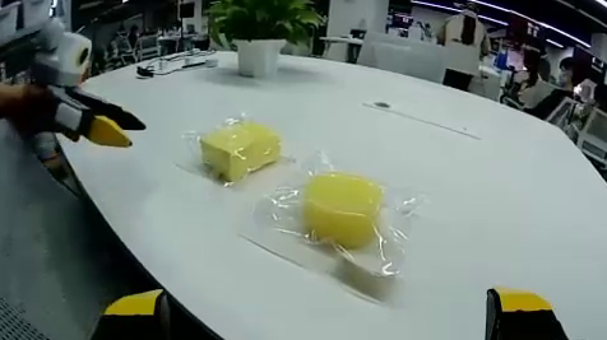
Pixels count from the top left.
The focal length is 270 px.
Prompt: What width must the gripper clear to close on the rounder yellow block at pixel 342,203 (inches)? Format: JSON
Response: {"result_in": 2.6}

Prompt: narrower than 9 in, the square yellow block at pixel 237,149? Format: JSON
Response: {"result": true}

